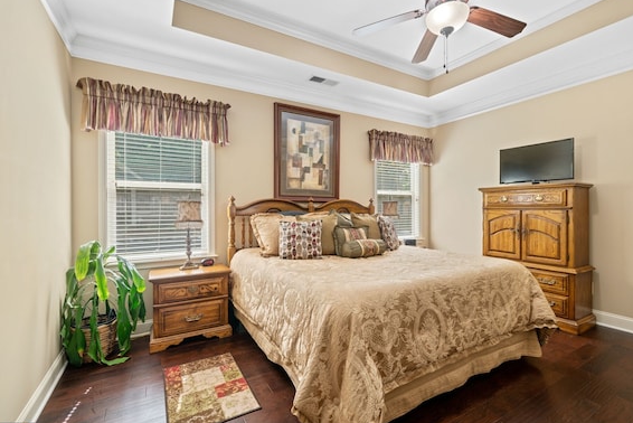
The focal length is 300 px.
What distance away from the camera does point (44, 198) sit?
6.76 feet

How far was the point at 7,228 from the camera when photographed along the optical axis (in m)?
1.56

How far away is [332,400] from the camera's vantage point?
1503 mm

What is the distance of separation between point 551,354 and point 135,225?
3987 millimetres

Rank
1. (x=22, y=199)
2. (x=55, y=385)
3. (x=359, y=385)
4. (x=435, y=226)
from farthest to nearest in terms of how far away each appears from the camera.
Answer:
(x=435, y=226)
(x=55, y=385)
(x=22, y=199)
(x=359, y=385)

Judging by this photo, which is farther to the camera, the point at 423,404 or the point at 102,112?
the point at 102,112

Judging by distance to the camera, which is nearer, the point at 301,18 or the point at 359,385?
the point at 359,385

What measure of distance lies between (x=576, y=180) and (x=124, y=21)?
4860 millimetres

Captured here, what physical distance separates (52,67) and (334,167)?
2.96m

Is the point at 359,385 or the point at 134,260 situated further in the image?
the point at 134,260

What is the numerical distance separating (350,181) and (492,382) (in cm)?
288

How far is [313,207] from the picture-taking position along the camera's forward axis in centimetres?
392

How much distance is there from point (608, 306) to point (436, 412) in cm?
274

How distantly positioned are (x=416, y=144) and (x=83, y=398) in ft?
15.9

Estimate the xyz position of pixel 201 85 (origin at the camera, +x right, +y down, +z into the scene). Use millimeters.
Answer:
(-1254, -1384, 3290)

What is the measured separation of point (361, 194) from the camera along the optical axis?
14.6 ft

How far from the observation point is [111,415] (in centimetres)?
182

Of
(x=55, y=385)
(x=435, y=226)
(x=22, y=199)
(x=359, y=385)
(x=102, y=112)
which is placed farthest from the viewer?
(x=435, y=226)

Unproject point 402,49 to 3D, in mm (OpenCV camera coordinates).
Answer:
(1037, -1953, 3563)

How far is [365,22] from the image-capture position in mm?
3061

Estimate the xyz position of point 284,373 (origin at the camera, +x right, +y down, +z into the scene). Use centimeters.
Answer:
(-24, 121, 227)

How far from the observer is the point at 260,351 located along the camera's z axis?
2.63 m

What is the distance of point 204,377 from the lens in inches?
86.8
